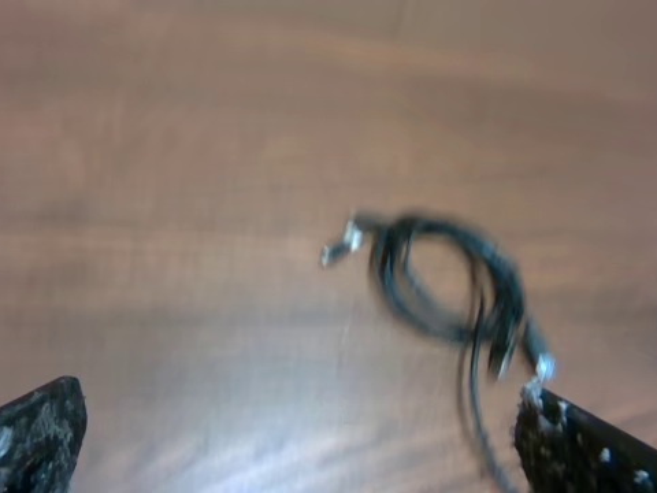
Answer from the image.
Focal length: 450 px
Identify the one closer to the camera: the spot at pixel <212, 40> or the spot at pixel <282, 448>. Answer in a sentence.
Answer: In this photo, of the spot at pixel <212, 40> and the spot at pixel <282, 448>, the one closer to the camera is the spot at pixel <282, 448>.
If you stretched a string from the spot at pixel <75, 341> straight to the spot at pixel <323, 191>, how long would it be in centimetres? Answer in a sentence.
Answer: The spot at pixel <75, 341> and the spot at pixel <323, 191> sit about 24.5 cm from each other.
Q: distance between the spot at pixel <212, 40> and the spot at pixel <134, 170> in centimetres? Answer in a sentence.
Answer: The actual distance between the spot at pixel <212, 40> and the spot at pixel <134, 170> is close to 23.9 cm.
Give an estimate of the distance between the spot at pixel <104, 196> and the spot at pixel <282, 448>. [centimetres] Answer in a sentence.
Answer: In the real scene, the spot at pixel <104, 196> and the spot at pixel <282, 448> are separated by 24.0 cm, point to point.
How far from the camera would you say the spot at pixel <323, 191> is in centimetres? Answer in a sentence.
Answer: The spot at pixel <323, 191> lies at roughly 42.7 cm from the camera.
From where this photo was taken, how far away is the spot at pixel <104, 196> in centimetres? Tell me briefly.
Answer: The depth of the spot at pixel <104, 196> is 35.4 cm.
